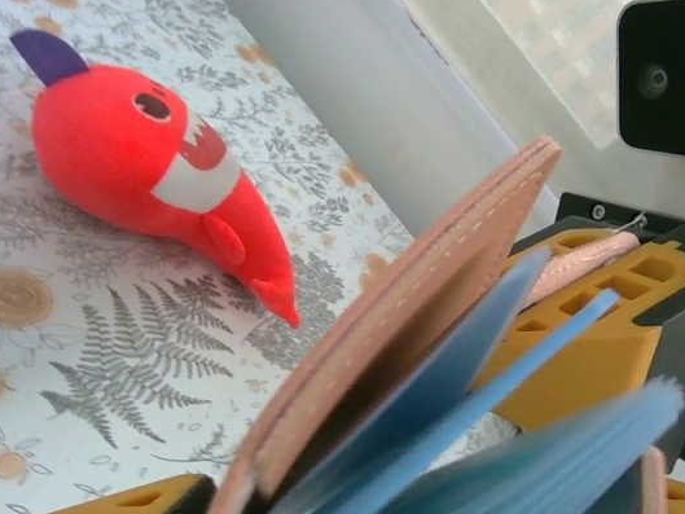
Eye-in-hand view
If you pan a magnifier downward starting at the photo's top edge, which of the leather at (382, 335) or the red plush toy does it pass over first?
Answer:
the red plush toy
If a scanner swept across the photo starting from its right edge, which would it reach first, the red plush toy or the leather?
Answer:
the leather
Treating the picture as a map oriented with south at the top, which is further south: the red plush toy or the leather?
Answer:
the red plush toy
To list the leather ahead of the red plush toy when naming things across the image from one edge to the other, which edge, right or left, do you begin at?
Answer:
right
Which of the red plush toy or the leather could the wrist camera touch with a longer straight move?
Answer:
the red plush toy
